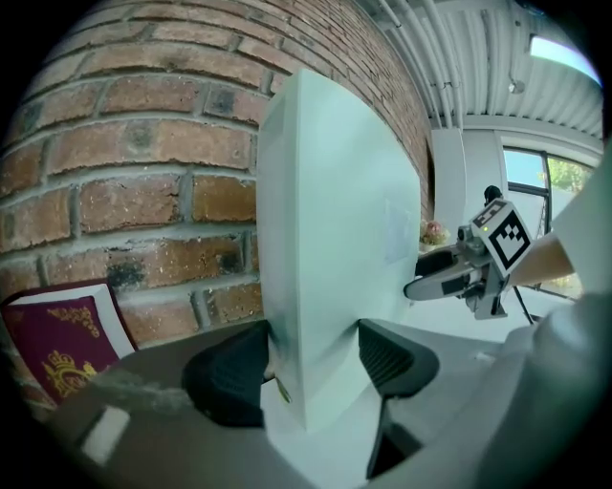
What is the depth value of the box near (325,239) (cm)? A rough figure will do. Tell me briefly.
Estimated at 6 cm.
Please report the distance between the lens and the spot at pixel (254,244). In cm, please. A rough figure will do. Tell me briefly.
About 16 cm.
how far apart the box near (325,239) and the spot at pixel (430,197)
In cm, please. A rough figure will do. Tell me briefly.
Straight line: 157 cm.
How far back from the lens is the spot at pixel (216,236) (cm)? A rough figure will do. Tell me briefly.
13 cm.
